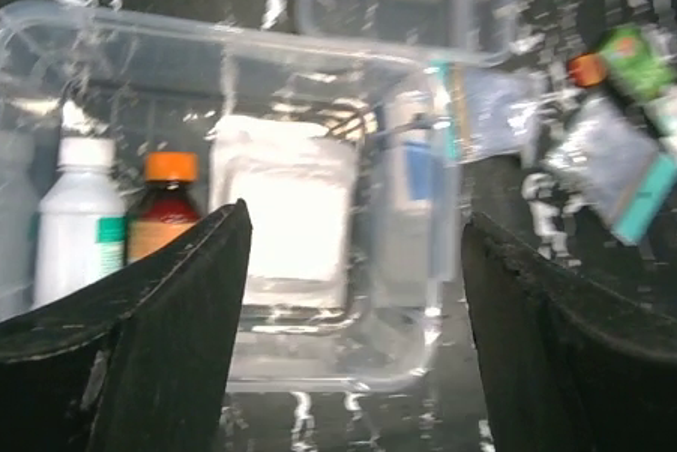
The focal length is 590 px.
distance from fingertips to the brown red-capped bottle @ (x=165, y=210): 21.4 cm
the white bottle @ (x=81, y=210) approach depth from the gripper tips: 9.5 cm
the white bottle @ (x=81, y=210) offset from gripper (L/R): 15.0 cm to the left
